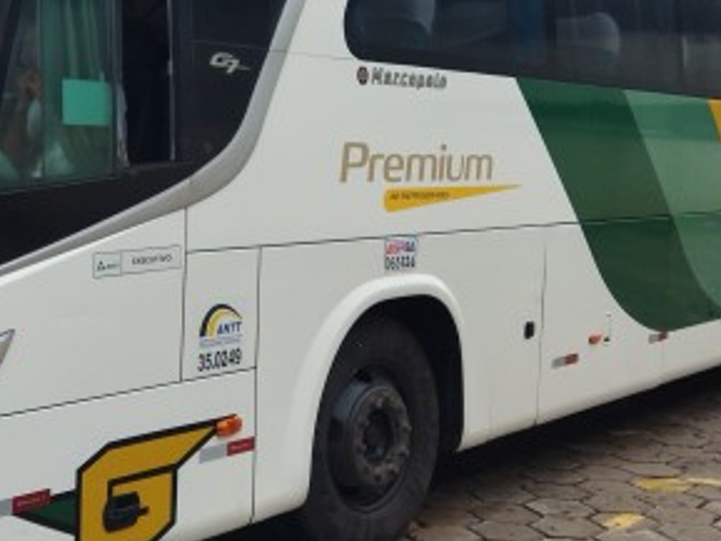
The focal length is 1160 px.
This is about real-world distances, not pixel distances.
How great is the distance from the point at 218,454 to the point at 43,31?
61.6 inches

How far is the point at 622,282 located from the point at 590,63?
1219mm

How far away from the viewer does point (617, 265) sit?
21.6 feet

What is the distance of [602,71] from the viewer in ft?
21.0

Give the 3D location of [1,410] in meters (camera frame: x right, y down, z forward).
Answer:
(-1.04, 0.41, 3.28)

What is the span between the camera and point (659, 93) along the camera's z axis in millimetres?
6981

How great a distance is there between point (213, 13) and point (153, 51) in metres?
0.31

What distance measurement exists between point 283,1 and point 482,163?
4.92ft

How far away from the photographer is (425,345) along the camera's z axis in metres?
5.34

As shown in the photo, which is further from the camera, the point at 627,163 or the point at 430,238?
the point at 627,163

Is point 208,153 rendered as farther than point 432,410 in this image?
No

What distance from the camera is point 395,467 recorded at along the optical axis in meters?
5.04

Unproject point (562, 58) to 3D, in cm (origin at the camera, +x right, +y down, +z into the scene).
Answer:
(101, -108, 603)

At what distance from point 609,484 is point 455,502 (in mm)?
949

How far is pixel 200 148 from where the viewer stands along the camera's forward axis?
3.94m

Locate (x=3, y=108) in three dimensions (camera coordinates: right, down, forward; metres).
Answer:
(-1.05, -0.48, 3.31)

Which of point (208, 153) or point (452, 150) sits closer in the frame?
point (208, 153)

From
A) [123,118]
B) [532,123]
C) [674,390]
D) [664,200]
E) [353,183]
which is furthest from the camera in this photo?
[674,390]

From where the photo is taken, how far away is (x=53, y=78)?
11.4ft

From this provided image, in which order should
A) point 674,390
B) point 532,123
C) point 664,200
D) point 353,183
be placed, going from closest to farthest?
point 353,183 → point 532,123 → point 664,200 → point 674,390

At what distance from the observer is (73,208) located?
3.50 metres

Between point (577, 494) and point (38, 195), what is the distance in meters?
3.64

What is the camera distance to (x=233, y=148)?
4.06m
